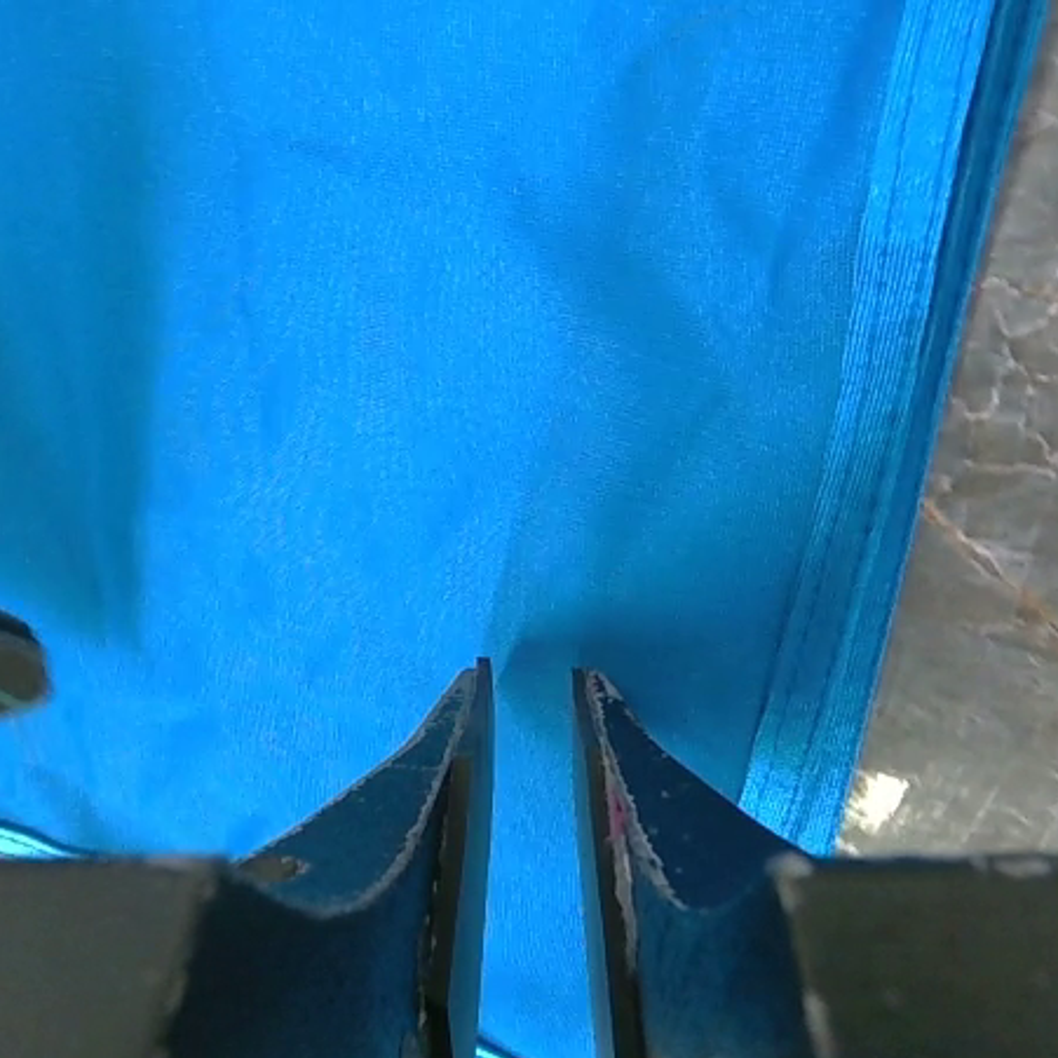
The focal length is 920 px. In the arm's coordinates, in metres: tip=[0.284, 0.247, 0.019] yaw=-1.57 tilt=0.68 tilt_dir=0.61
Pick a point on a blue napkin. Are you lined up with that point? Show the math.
Blue napkin: at (317, 353)
Spot straight below the gripper: (551, 675)
Error right in the picture ≈ -0.043 m
Error up in the picture ≈ 0.052 m
Picture right, in the arm's axes = (cos(yaw), sin(yaw)) = (cos(-1.57), sin(-1.57)) = (0.001, -1.000)
Picture up, in the arm's axes = (-sin(yaw), cos(yaw)) = (1.000, 0.001)
Move = error right × picture right + error up × picture up = -0.043 × (0.001, -1.000) + 0.052 × (1.000, 0.001) = (0.052, 0.043) m
Goal = tip + move = (0.284, 0.247) + (0.052, 0.043) = (0.336, 0.290) m
Distance to move = √(0.052² + 0.043²) = 0.067 m
Lined up (within 0.02 m)? 0.067 ≥ 0.02, so no
